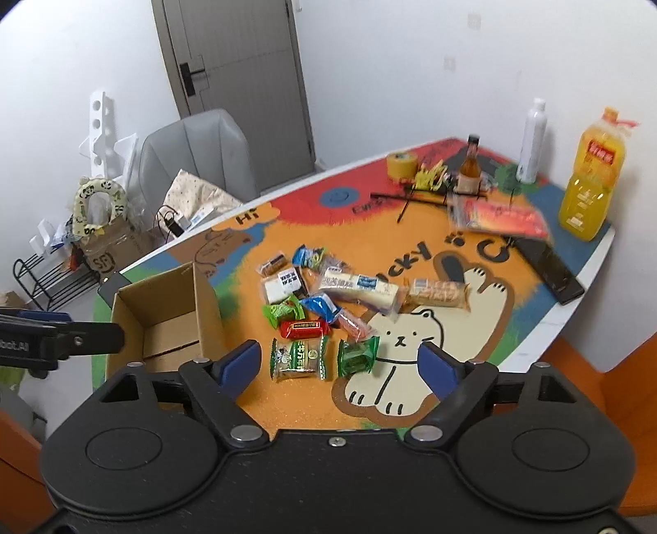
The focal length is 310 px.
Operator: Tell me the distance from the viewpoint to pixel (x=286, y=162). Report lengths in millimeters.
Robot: About 2278 millimeters
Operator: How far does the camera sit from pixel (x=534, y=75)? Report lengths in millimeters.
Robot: About 594 millimeters
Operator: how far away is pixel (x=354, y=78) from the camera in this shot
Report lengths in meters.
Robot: About 1.385 meters
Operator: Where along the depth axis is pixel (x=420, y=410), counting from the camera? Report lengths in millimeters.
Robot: About 351 millimeters
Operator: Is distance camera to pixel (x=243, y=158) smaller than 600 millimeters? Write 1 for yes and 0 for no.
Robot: 0
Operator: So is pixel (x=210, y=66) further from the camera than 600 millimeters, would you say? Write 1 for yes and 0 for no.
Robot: 1
